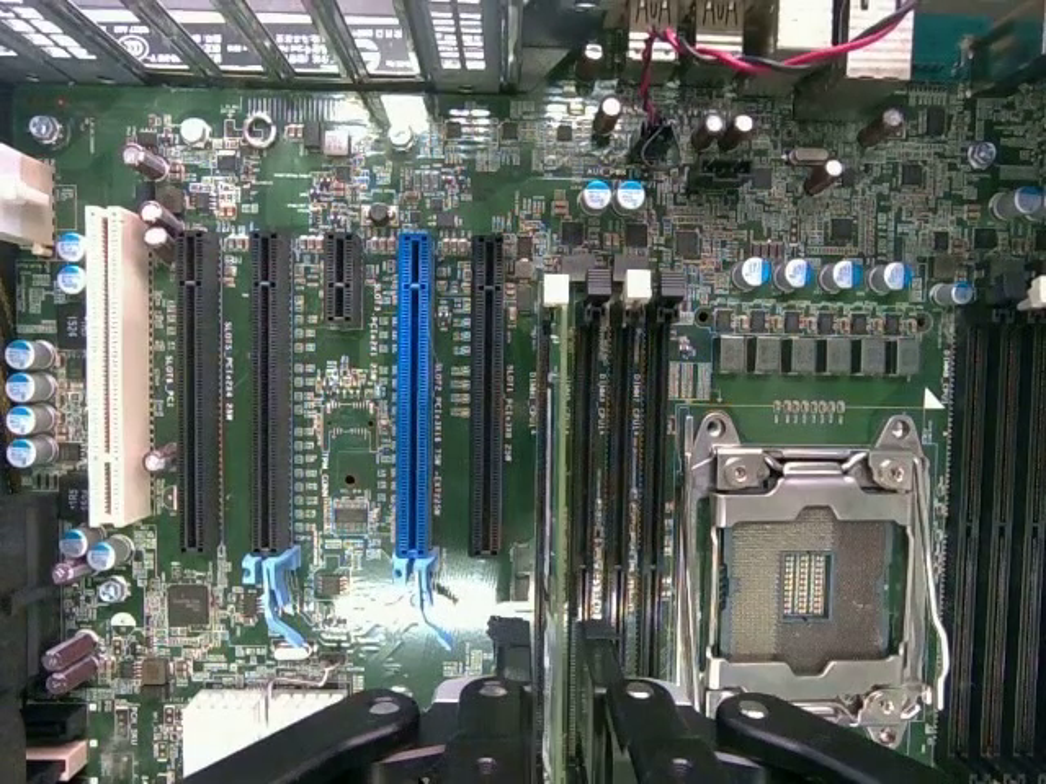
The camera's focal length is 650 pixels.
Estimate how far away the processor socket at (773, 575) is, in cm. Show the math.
Actual size ≈ 7.9 cm
Edges: (677, 573), (932, 580)
Size in the image = √((932 − 677)² + (580 − 573)²) = 255 px
Depth = focal length × actual size / size in the image = 650 × 7.9 / 255 = 20.1 cm
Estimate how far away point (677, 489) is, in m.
0.19
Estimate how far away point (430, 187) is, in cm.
18.7
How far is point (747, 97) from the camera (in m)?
0.19
